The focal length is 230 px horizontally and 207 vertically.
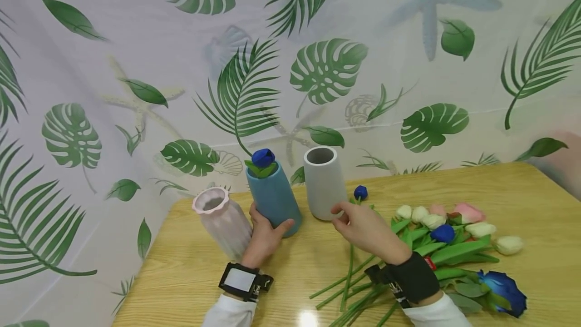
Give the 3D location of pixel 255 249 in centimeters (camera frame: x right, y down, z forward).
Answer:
(-5.1, 18.1, 44.2)

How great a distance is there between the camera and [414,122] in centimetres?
52.3

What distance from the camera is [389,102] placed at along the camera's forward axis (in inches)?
19.11

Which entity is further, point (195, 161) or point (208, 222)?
point (195, 161)

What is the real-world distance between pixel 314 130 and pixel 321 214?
228 mm

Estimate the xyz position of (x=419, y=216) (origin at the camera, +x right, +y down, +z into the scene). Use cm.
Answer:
(29.8, 12.8, 51.1)

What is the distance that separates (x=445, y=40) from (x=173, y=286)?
2.507ft

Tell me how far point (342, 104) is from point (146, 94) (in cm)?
41.0

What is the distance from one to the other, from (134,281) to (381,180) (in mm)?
682

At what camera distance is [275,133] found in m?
0.557

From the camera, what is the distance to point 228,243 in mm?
471

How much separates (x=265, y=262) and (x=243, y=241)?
89 mm

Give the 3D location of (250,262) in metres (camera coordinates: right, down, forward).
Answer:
(-0.059, 0.202, 0.430)

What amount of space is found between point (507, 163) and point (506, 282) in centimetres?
40.9

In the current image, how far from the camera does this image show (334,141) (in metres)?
0.565

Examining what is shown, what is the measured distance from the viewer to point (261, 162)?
0.360m

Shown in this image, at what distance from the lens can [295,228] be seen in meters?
0.550

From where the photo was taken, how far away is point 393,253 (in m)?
0.336

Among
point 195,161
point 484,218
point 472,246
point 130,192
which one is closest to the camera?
point 472,246

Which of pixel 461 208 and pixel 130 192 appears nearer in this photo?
pixel 461 208

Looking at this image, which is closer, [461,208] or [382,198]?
[461,208]

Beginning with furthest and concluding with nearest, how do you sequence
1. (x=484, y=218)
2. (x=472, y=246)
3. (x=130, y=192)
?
(x=130, y=192), (x=484, y=218), (x=472, y=246)

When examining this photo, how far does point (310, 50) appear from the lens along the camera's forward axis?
421 mm
